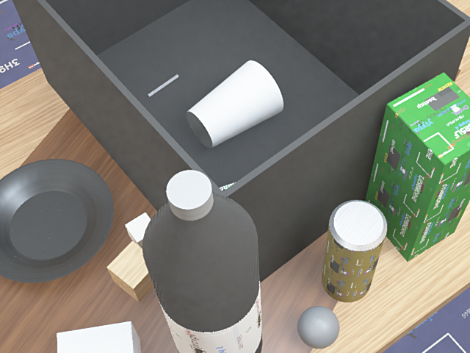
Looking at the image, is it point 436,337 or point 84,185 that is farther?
point 436,337

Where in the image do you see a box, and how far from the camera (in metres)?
(423, 165), 0.626 metres

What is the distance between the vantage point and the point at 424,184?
64.1 centimetres

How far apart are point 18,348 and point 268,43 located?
496 millimetres

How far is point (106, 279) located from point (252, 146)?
23.6 cm

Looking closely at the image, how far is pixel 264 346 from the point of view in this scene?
71.9 centimetres

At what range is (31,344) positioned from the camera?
2.404 ft

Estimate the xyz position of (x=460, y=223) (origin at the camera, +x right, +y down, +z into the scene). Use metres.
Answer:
(0.254, 0.053, 0.782)

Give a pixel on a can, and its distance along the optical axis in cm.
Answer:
(352, 250), 63.0 cm

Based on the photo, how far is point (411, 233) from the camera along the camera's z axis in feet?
2.348

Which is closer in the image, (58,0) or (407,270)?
(407,270)

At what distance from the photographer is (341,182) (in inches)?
27.83

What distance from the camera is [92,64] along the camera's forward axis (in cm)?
65.2

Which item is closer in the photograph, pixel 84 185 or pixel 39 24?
pixel 39 24

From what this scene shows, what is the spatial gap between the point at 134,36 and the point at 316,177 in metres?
0.414

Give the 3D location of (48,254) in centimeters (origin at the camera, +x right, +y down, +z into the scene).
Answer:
(-21.1, 8.7, 78.3)

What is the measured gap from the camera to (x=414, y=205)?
0.679 metres

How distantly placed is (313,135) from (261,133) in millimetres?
271

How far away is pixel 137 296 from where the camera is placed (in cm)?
73.7
